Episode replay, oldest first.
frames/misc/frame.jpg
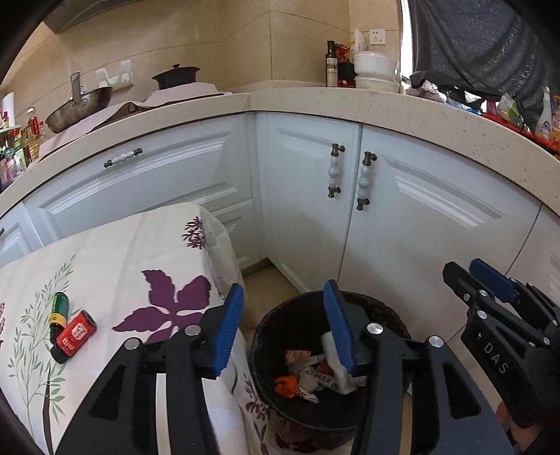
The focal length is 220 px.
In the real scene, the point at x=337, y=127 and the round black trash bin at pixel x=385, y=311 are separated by 37cm, point to point.
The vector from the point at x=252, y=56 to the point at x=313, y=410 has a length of 110cm.
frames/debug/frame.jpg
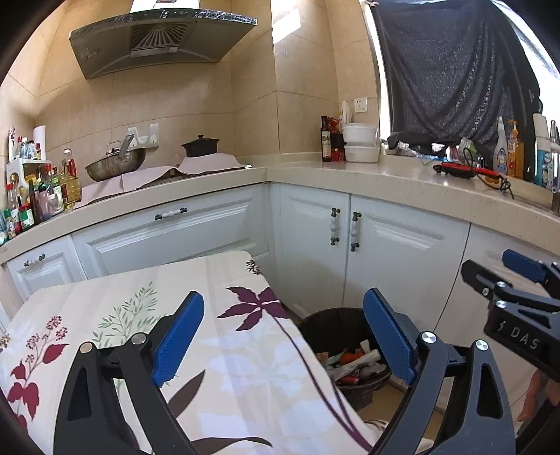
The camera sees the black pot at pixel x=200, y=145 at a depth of 89cm.
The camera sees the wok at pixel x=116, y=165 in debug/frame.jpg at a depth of 62cm.
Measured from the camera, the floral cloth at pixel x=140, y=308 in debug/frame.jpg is 32cm away.
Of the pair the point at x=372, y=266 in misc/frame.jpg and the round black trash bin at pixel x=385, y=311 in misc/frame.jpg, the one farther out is the point at x=372, y=266 in misc/frame.jpg.
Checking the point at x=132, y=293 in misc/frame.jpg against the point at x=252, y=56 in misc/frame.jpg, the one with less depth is the point at x=132, y=293 in misc/frame.jpg.
